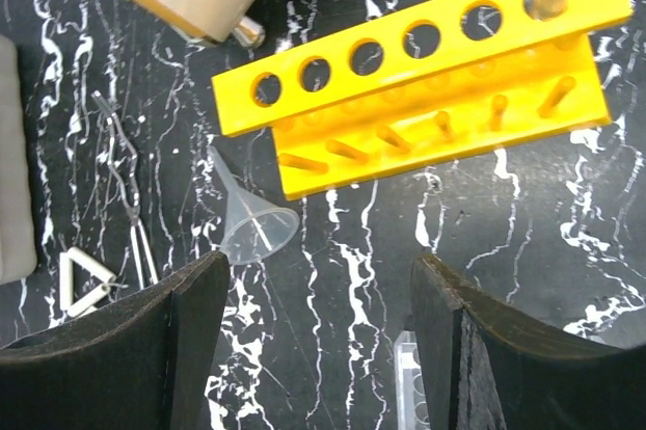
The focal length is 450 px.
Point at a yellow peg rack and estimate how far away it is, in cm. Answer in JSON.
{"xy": [382, 110], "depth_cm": 32.7}
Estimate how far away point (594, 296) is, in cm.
29.8
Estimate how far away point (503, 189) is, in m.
0.315
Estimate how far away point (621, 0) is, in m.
0.212
